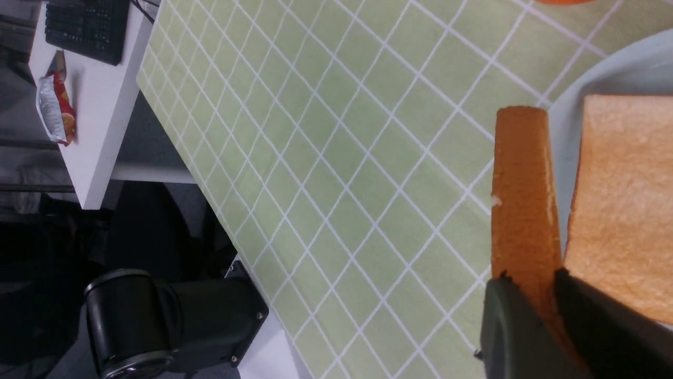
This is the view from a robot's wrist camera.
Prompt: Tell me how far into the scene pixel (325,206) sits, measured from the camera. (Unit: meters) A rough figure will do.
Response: 0.46 m

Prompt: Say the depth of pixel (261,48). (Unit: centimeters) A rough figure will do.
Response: 55 cm

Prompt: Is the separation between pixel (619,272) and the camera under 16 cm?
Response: nope

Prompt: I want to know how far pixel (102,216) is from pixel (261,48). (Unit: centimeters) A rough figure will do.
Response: 256 cm

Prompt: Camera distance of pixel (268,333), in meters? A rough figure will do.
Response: 0.52 m

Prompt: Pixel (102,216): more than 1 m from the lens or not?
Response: yep

